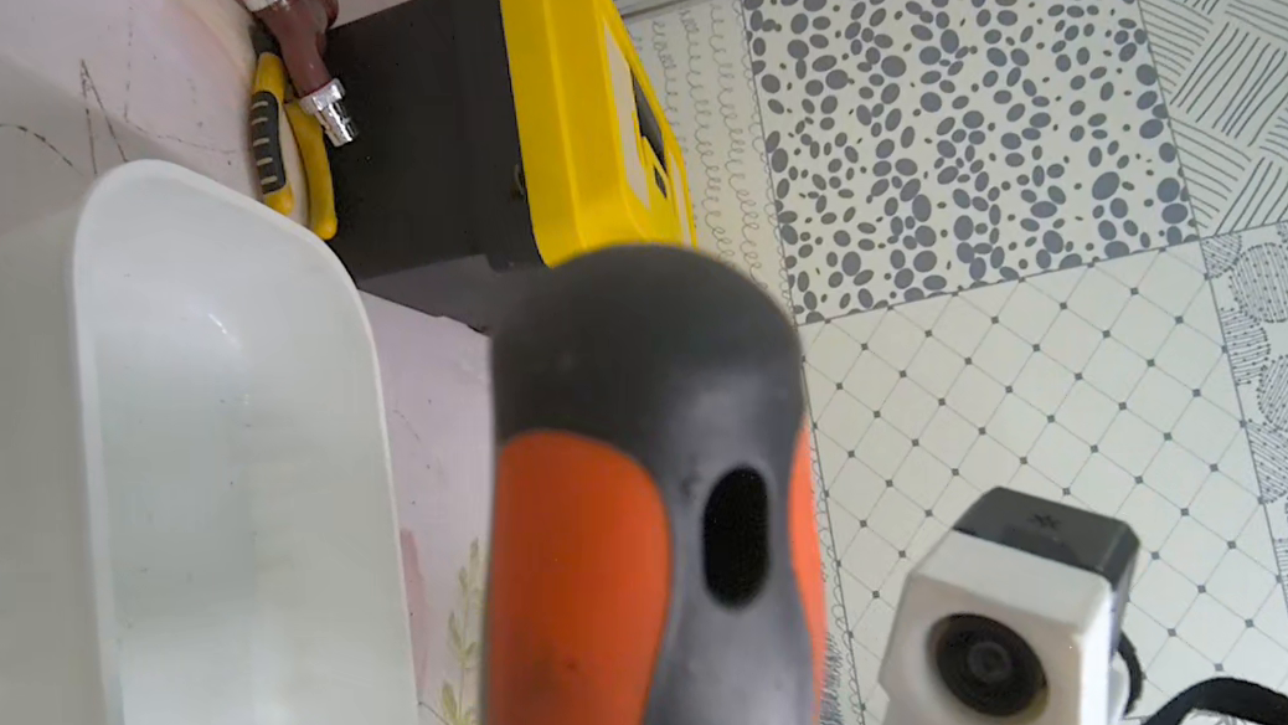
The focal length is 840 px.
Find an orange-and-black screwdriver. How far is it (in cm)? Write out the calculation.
Location: (655, 590)
Edge pixels: (482, 712), (812, 721)
Size in the image = √((812 - 482)² + (721 - 712)²) = 330 px
True size ≈ 2.5 cm
Distance from the camera = focal length · true size / size in the image = 840 · 2.5 / 330 = 6.4 cm
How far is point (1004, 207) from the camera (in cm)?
74.3
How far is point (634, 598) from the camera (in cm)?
5.8
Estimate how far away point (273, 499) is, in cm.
38.2
